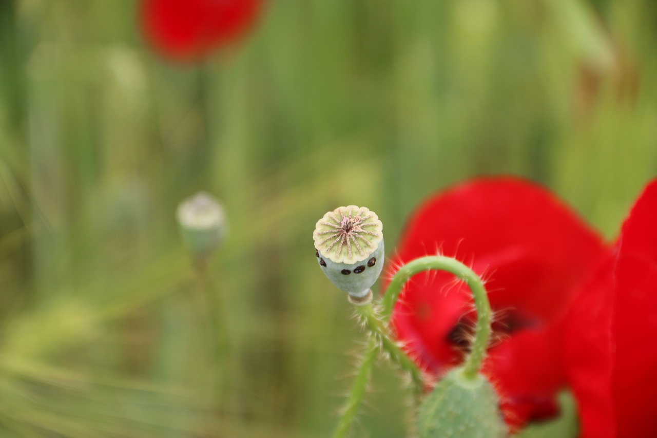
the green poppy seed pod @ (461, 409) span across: 0.011 m
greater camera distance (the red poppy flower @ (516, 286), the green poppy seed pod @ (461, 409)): the red poppy flower
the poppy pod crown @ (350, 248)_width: 0.009 m
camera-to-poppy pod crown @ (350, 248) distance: 0.148 m
